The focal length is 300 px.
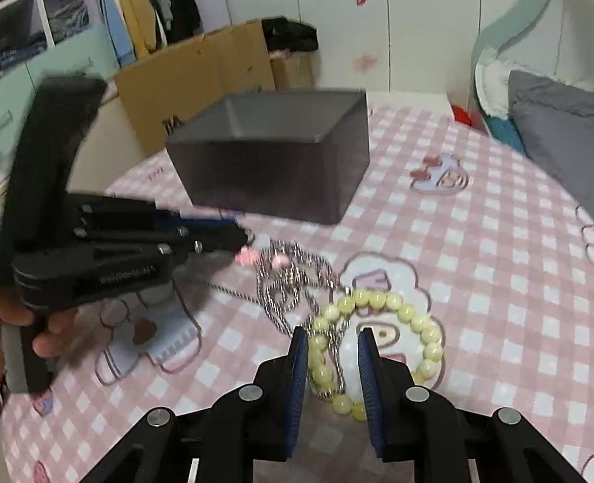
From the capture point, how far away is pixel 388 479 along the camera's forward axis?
0.10m

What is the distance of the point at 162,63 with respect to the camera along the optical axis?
0.72 meters

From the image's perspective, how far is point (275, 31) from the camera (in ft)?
3.12

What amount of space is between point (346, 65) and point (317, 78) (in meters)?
0.16

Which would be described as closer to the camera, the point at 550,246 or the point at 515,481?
the point at 515,481

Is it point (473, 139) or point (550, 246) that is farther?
point (473, 139)

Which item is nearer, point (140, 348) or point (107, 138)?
point (140, 348)

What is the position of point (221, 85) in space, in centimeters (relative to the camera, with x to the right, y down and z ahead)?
(-21.7, -43.1, 74.9)

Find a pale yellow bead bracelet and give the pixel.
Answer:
(423,330)

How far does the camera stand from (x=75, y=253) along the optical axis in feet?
0.35

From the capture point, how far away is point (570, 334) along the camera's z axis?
11.3cm

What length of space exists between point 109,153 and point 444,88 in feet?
4.58

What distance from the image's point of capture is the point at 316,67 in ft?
4.19

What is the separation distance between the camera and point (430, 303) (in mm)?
152

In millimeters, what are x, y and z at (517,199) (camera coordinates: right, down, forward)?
(174, -37, 195)

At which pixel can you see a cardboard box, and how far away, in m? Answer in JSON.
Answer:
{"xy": [194, 83], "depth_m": 0.754}

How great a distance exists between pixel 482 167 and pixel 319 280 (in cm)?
18.4

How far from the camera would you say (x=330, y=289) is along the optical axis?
0.566ft

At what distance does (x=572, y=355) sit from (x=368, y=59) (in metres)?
1.41
